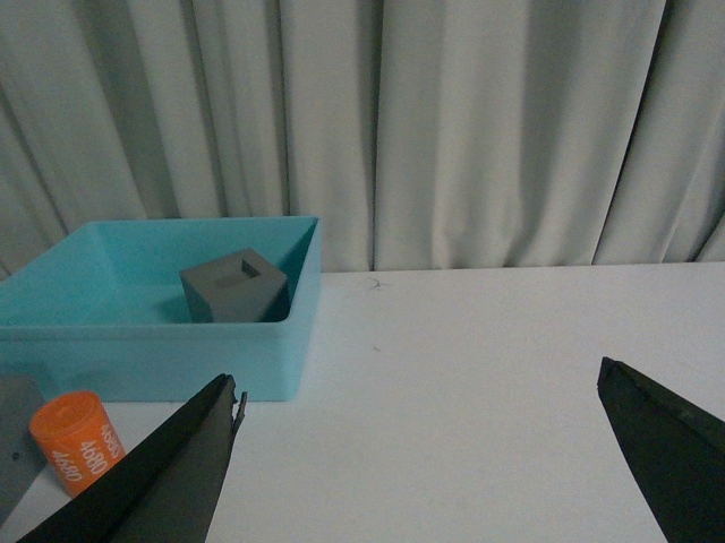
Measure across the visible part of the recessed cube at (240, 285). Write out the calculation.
Actual size: about 11.8 cm
Opposite edges: (183, 289), (286, 283)
Size in pixels = sqrt((286 - 183)^2 + (289 - 283)^2) = 103 px
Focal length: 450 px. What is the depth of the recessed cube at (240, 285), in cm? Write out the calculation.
Distance from the camera = focal length * actual size / size in pixels = 450 * 11.8 / 103 = 51.6 cm
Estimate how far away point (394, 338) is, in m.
0.539
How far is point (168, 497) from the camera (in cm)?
7.2
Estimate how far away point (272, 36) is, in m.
0.506
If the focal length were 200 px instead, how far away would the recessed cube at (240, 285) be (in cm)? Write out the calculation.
Distance from the camera = focal length * actual size / size in pixels = 200 * 11.8 / 103 = 22.9 cm
